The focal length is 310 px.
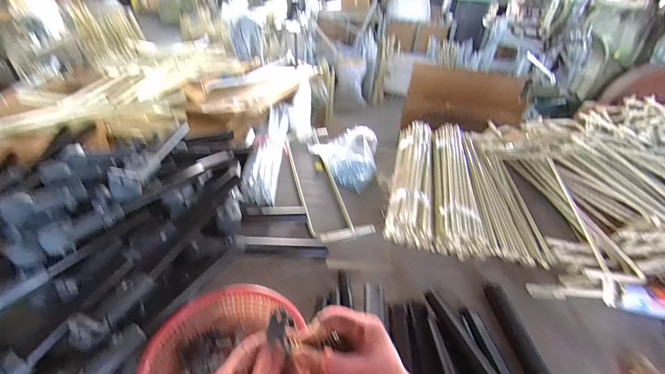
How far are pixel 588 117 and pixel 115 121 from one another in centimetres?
188.6

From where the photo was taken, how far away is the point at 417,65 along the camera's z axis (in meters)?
2.68

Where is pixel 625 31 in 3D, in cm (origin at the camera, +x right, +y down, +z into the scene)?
(131.6, -69.7, 139.9)

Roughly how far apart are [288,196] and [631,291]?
3.233 feet

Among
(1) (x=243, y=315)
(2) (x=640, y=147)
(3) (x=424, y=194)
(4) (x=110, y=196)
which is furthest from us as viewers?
(2) (x=640, y=147)

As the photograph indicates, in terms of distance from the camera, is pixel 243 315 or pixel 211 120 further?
pixel 211 120

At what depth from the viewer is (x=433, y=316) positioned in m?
0.71

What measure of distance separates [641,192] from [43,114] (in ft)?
6.90

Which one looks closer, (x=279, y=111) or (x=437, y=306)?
(x=437, y=306)

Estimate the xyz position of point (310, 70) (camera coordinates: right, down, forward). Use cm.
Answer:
(-14.6, -76.6, 204.4)

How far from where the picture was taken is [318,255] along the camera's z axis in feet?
2.94

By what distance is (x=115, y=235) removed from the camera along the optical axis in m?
0.80

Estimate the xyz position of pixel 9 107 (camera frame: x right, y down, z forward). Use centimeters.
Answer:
(-130.7, -32.2, 126.1)

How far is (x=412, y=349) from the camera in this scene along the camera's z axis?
2.256 feet

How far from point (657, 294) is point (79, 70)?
2.43m

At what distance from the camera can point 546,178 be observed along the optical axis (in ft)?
3.89

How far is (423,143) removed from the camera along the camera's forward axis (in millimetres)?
1277

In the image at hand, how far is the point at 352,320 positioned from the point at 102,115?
1.23m

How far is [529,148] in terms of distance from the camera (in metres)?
1.34

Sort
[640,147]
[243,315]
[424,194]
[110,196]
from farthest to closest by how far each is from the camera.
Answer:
[640,147]
[424,194]
[110,196]
[243,315]

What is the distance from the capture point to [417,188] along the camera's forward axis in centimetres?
103.5

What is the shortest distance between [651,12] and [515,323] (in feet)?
4.76

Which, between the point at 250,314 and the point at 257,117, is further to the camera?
the point at 257,117
